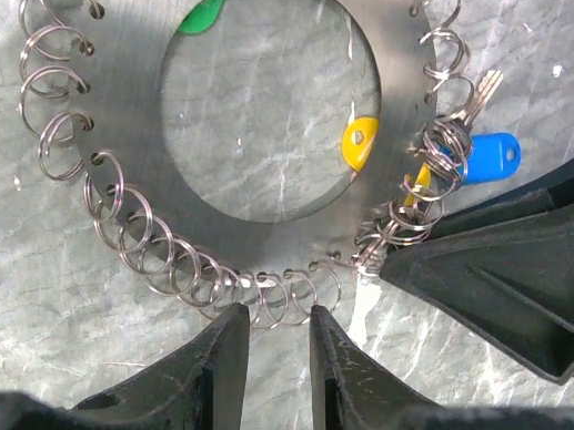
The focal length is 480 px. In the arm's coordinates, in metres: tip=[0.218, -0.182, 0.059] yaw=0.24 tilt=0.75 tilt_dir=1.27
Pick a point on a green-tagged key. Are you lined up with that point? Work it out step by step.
Green-tagged key: at (199, 20)
Where the gripper would land if it went straight down: (231, 270)
Gap right in the picture ≈ -0.010 m
Gap up in the picture ≈ 0.091 m
Picture right, in the arm's axes = (cos(yaw), sin(yaw)) = (cos(0.24), sin(0.24)) = (0.971, 0.238)
Picture up, in the arm's axes = (-sin(yaw), cos(yaw)) = (-0.238, 0.971)
Move = gap right × picture right + gap up × picture up = -0.010 × (0.971, 0.238) + 0.091 × (-0.238, 0.971) = (-0.031, 0.086) m
Target = tip + move = (0.218, -0.182) + (-0.031, 0.086) = (0.187, -0.096) m
Distance to move = √((-0.031)² + 0.086²) = 0.091 m
Lined up (within 0.02 m)? 0.091 ≥ 0.02, so no
